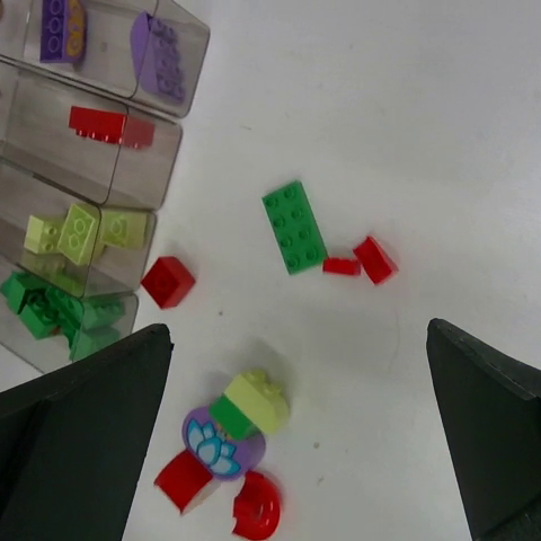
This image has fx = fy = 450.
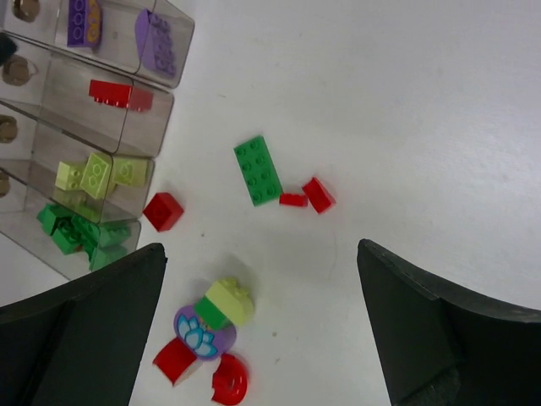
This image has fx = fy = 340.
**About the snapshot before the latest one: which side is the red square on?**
left

